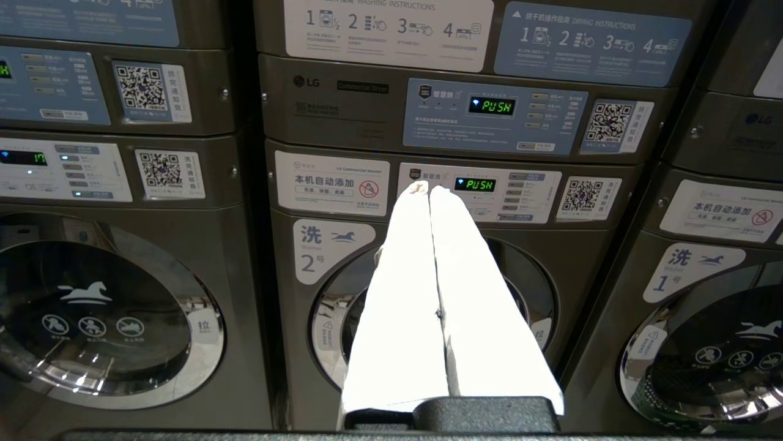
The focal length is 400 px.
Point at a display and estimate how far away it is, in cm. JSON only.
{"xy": [493, 106], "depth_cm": 59.6}
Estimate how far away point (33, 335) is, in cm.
84.2
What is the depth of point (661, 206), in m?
0.712
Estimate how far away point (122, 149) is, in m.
0.620
